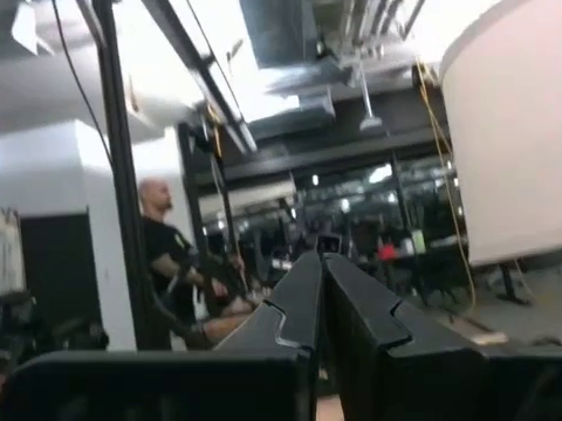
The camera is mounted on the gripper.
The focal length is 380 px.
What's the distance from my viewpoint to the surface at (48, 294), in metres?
That's 2.854m.

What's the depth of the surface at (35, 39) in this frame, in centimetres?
Maybe 258.0cm.

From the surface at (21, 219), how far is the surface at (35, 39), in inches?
50.6in

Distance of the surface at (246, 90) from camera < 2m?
nope

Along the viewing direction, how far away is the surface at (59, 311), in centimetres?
Close to 285.9cm.

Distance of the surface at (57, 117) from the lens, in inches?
Roughly 132.1in from the viewpoint.

